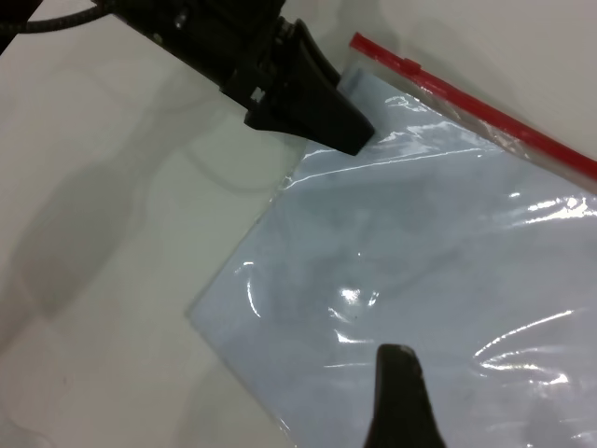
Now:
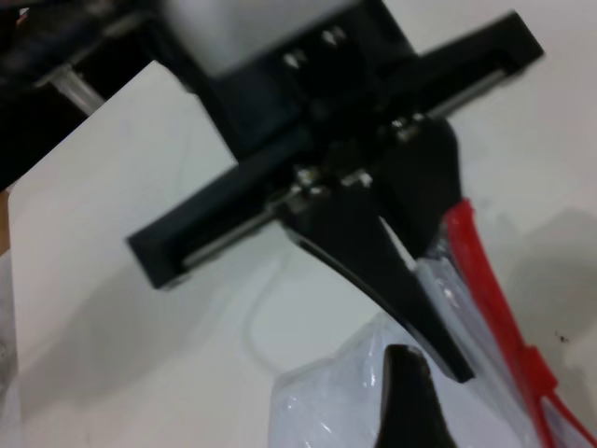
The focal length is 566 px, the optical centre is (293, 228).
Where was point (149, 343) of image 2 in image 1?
[101, 291]
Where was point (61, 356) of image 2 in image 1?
[17, 325]
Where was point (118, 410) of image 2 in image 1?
[89, 352]
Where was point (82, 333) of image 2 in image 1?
[32, 301]
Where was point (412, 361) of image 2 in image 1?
on the gripper
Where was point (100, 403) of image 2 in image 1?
[69, 352]
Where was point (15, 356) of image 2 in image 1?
out of view
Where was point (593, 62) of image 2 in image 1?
out of view
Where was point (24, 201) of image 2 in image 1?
out of view
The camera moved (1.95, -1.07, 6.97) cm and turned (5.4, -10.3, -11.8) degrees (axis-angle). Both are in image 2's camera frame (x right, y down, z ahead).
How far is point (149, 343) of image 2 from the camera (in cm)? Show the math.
Same point in image 1: (101, 291)
Lens distortion: small
Without the rotation = (101, 291) rotated by (-5.4, 10.3, 11.8) degrees = (193, 312)
Parallax in x = 193 − 149 = 44 px
Pixels from centre = 193 − 293 = -100 px
Depth = (focal length × move right − pixels from centre × move ahead) / parallax = (566 × 1.95 − (-100) × 6.97) / 44 = (1103.7 − (-697)) / 44 = 1800.7 / 44 = 40.9 cm
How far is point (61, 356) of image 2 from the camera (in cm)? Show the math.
Same point in image 1: (17, 325)
Lens distortion: small
Without the rotation = (17, 325) rotated by (-5.4, 10.3, 11.8) degrees = (112, 326)
Parallax in x = 112 − 61 = 51 px
Pixels from centre = 112 − 293 = -181 px
Depth = (focal length × move right − pixels from centre × move ahead) / parallax = (566 × 1.95 − (-181) × 6.97) / 51 = (1103.7 − (-1261.57)) / 51 = 2365.27 / 51 = 46.4 cm
